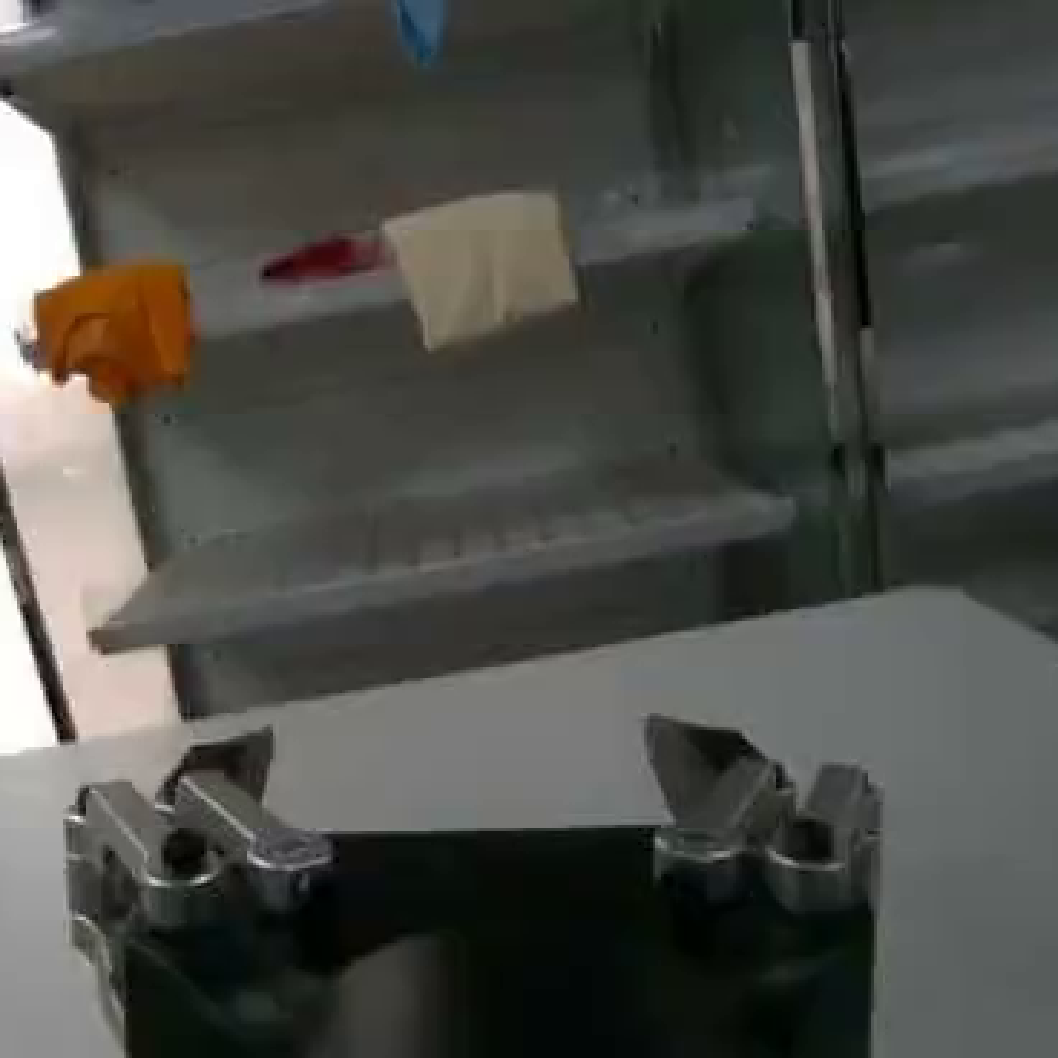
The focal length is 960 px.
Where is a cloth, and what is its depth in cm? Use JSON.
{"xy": [478, 248], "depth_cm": 112.6}
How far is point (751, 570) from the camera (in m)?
1.441
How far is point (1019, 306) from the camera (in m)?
1.491
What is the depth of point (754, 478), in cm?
134.5
